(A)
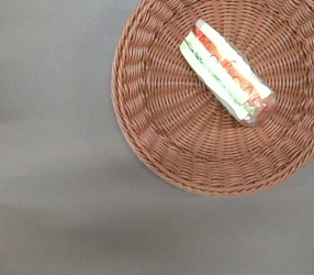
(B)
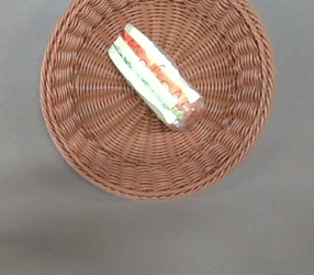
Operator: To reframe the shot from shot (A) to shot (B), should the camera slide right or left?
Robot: right
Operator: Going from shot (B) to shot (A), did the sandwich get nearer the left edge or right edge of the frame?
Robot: right edge
